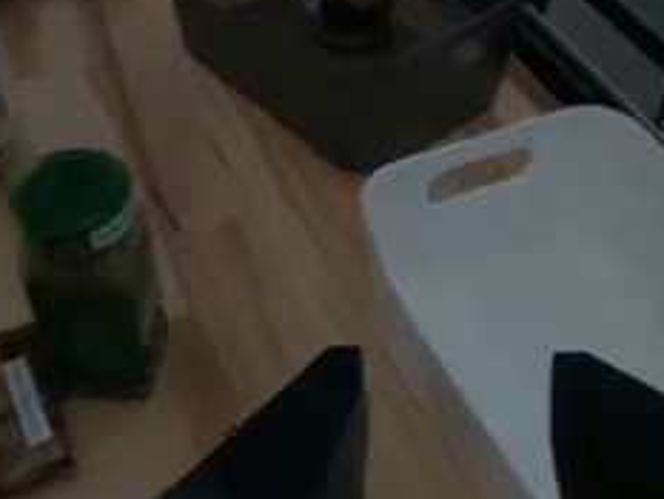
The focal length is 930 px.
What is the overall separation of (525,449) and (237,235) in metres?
0.178

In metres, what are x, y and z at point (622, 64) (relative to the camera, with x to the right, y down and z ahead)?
(0.632, -0.402, 1.965)

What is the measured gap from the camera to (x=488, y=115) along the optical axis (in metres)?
0.536

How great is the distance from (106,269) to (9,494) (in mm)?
105

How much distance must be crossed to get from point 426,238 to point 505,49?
14.3 cm

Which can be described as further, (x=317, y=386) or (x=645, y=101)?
(x=645, y=101)

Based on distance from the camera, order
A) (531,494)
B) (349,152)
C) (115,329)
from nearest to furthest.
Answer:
(531,494), (115,329), (349,152)

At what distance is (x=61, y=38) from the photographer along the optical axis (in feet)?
1.918

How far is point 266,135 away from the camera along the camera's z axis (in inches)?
20.54

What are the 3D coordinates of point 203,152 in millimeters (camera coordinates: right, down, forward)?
(-70, -53, 512)

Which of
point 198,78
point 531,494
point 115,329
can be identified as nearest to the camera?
point 531,494

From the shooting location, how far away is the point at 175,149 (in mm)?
513

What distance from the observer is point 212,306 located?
1.438ft

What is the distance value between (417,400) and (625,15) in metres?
1.888

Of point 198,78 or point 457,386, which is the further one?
point 198,78

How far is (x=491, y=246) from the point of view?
1.484 feet

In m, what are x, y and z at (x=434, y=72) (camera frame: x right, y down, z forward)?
(0.053, -0.091, 0.471)

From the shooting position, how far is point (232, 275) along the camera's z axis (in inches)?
17.80

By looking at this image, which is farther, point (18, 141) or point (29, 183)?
point (18, 141)

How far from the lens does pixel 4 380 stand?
0.394 m

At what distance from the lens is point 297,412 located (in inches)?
3.43

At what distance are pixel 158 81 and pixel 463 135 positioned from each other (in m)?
0.184

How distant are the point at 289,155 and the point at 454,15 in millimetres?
142
